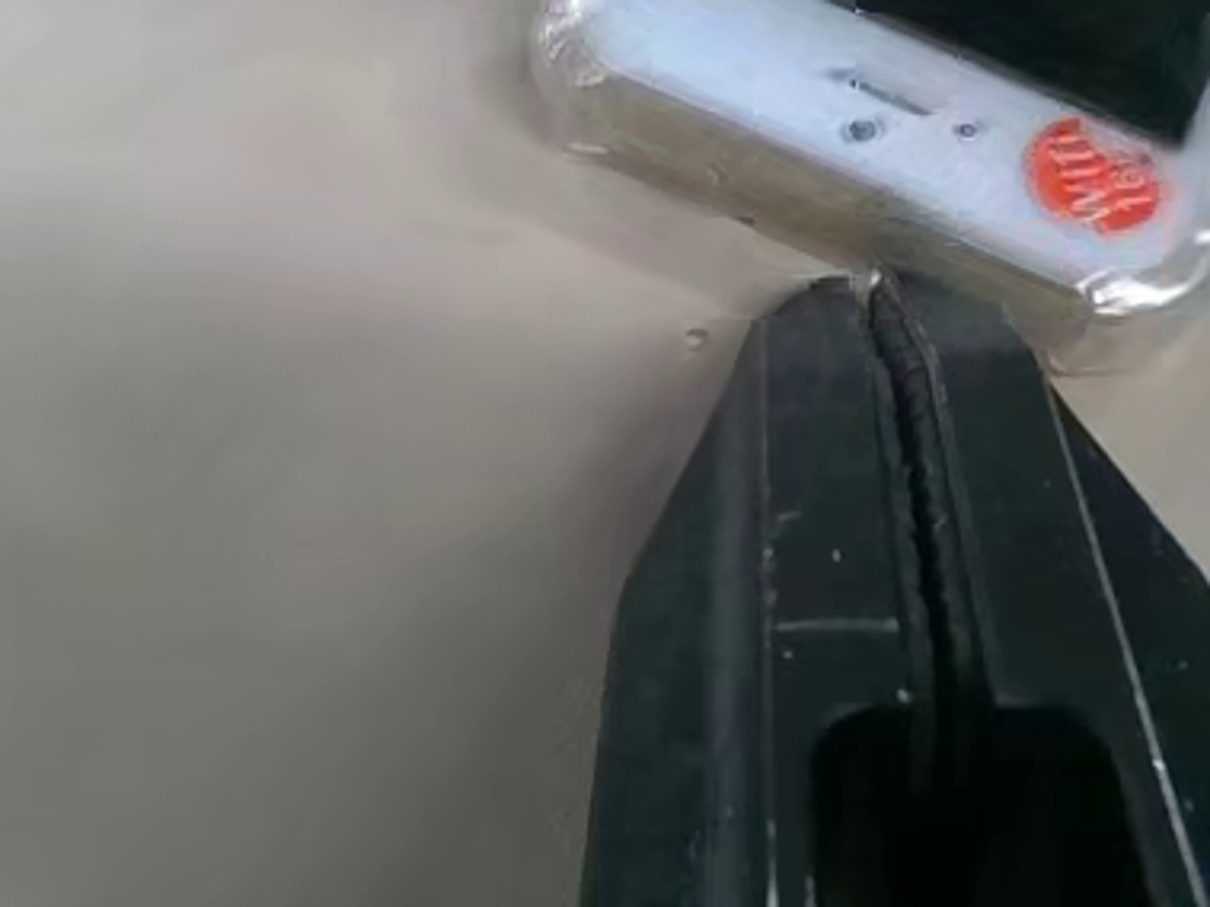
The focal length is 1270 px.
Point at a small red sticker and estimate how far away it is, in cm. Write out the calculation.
Position in the image: (1096, 180)
Edge pixels: (1033, 151), (1157, 209)
Span in pixels = sqrt((1157 - 1033)^2 + (209 - 151)^2) = 137 px
Actual span ≈ 1.1 cm
Distance = focal length * actual span / span in pixels = 1270 * 1.1 / 137 = 10.2 cm
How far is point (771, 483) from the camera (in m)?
0.07
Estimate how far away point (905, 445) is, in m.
0.07
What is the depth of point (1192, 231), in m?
0.10
